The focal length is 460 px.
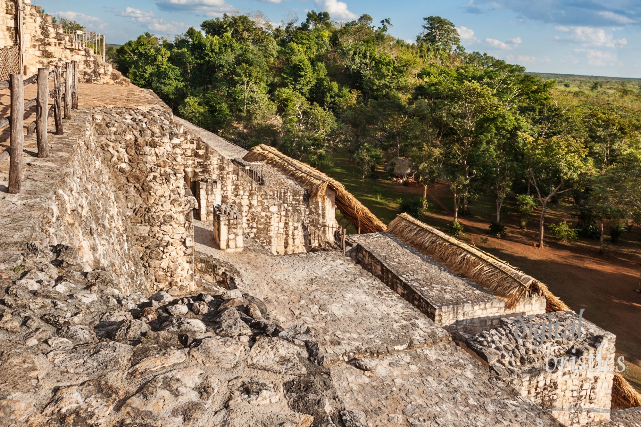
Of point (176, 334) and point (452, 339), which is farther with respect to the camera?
point (452, 339)

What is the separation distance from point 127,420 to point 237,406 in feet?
1.71

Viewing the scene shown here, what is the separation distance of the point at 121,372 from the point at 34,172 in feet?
8.19

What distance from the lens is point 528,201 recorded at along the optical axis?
20188 millimetres

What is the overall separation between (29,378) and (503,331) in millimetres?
5911

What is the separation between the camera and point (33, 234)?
3105 millimetres

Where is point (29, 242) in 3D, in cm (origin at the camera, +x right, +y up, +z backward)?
(-188, -19, -300)

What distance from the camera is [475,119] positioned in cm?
2156

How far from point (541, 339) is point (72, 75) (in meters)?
7.46

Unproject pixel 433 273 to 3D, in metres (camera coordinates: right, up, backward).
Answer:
(2.14, -1.14, -8.80)

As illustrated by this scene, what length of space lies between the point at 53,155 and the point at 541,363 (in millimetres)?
6277

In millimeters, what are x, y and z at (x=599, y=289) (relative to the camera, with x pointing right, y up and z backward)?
(9356, -2536, -15562)

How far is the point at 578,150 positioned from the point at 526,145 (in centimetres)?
207

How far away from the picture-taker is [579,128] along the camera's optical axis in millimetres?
24469

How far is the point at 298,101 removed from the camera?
33406 millimetres

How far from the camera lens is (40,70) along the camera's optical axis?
4.26m

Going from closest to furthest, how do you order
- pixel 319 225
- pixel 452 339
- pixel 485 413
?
pixel 485 413 → pixel 452 339 → pixel 319 225

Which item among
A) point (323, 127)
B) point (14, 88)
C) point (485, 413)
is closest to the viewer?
point (14, 88)

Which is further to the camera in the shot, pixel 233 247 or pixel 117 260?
pixel 233 247

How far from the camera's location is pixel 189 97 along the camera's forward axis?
31.3 m

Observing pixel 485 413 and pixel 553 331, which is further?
pixel 553 331

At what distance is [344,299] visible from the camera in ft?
24.3

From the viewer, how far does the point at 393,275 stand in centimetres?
873
